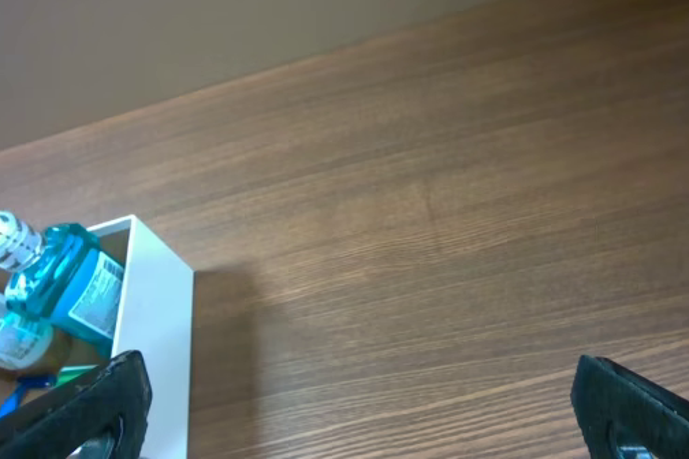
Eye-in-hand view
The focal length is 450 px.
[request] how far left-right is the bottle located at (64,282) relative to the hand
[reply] Left 231 mm
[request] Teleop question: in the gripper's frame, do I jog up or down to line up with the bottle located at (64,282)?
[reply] Down
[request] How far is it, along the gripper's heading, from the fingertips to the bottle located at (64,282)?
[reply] About 204 mm
